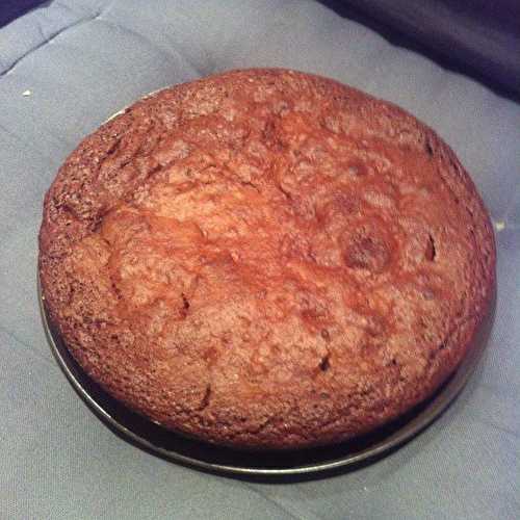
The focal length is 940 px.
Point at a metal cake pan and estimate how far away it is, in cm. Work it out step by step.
Pixel: (259, 460)
Edge pixels: (81, 397), (431, 422)
Size in pixels = sqrt((431 - 81)**2 + (422 - 397)**2) = 351 px
Real size ~ 18.7 cm
Depth = focal length * real size / size in pixels = 940 * 18.7 / 351 = 50.1 cm
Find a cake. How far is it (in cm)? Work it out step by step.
Pixel: (266, 259)
Edge pixels: (42, 247), (494, 275)
Size in pixels = sqrt((494 - 42)**2 + (275 - 247)**2) = 453 px
Real size ~ 24.3 cm
Depth = focal length * real size / size in pixels = 940 * 24.3 / 453 = 50.4 cm
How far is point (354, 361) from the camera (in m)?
0.483
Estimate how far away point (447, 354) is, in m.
0.501
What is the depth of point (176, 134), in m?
0.543
